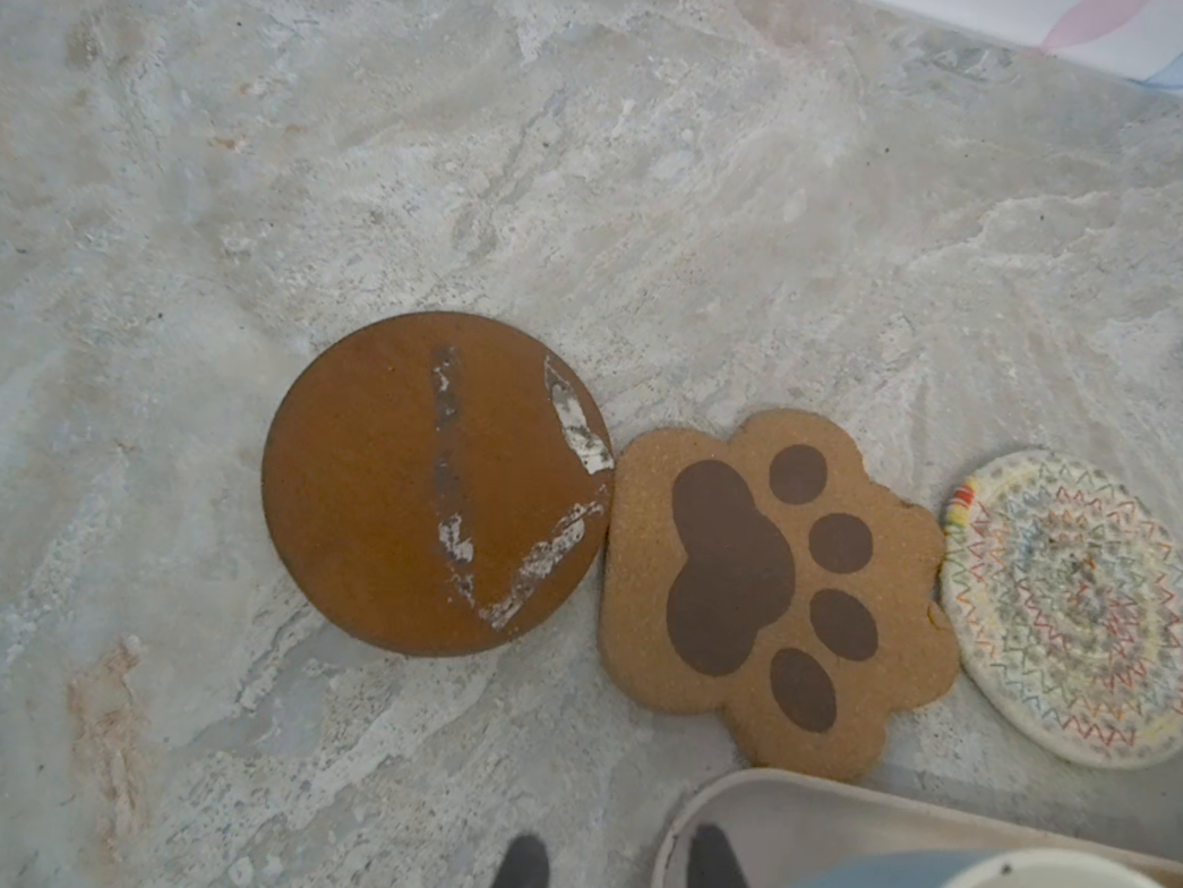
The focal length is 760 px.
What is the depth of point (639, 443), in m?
0.264
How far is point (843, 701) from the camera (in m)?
0.238
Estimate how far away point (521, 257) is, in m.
0.296
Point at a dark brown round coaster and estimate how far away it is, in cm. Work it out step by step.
Pixel: (435, 485)
Opposite edges: (262, 484), (610, 484)
Size in pixels = 610 - 262 = 348 px
True size ~ 10.7 cm
Depth = focal length * true size / size in pixels = 760 * 10.7 / 348 = 23.4 cm
